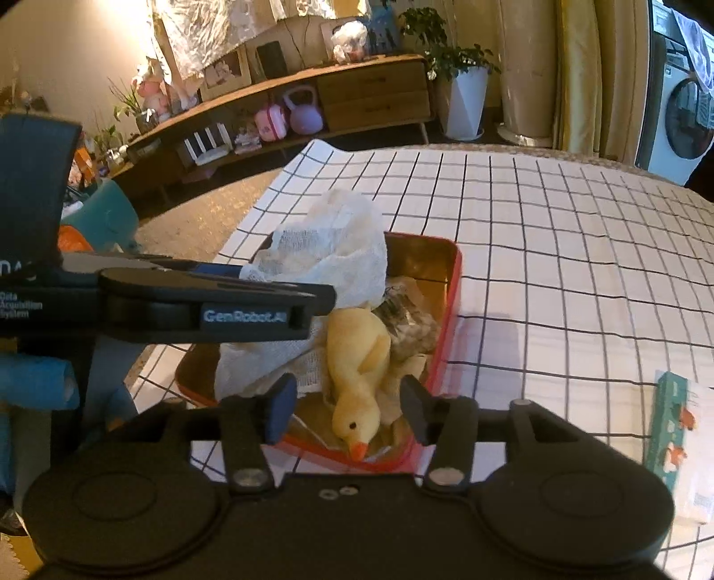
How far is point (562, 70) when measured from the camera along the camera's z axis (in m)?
0.957

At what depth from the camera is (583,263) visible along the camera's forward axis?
0.293m

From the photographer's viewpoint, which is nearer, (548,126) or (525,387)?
(525,387)

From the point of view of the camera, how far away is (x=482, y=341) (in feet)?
0.878

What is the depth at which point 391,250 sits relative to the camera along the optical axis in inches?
11.80

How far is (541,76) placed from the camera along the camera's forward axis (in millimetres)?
1085

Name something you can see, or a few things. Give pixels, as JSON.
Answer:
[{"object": "red tin", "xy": [451, 285]}]

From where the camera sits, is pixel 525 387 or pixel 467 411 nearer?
pixel 467 411

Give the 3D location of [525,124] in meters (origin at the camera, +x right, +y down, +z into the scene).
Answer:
(0.888, -0.925, 1.341)

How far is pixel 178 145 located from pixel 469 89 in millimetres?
1607

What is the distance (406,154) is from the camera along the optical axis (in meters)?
0.509

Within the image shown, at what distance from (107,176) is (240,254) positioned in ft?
6.903

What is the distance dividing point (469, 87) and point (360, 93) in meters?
0.535

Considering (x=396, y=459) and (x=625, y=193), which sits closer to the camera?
(x=396, y=459)

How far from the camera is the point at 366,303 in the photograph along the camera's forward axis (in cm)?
24.8

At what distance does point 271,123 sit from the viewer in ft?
4.876

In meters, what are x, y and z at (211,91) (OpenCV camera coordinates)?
(-0.819, -1.256, 1.525)

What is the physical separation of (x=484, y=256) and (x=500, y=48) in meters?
1.567
